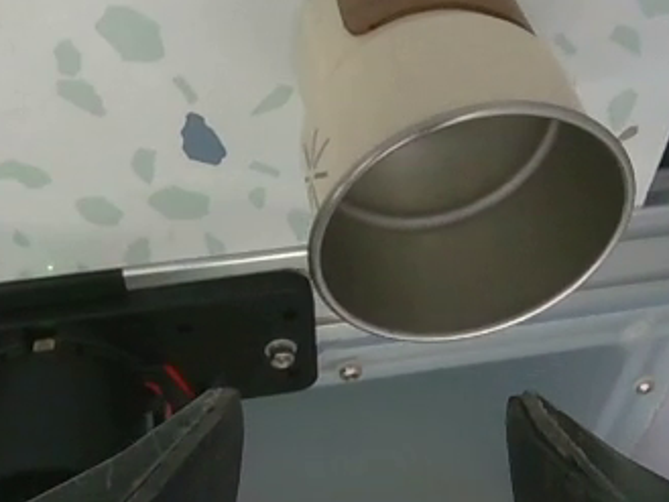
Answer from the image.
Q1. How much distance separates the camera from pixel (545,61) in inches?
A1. 7.1 inches

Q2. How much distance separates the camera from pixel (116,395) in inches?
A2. 11.9 inches

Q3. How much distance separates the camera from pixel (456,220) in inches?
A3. 9.3 inches

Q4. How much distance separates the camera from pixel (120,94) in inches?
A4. 9.6 inches

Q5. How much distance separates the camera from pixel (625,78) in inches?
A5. 10.6 inches

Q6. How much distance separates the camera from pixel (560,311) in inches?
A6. 14.0 inches

